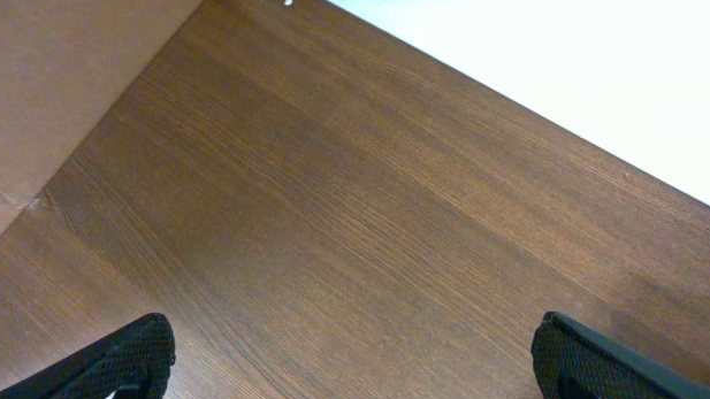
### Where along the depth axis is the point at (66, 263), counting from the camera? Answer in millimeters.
The camera sees the point at (66, 263) at a depth of 446 mm.

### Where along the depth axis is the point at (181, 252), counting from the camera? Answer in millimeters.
The camera sees the point at (181, 252) at a depth of 436 mm.

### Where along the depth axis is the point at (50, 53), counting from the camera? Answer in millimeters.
The camera sees the point at (50, 53) at a depth of 403 mm.

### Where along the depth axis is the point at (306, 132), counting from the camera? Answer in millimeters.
The camera sees the point at (306, 132) at a depth of 459 mm.

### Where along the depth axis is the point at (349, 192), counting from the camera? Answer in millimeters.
The camera sees the point at (349, 192) at a depth of 435 mm.

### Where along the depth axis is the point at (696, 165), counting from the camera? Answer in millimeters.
The camera sees the point at (696, 165) at a depth of 401 mm.

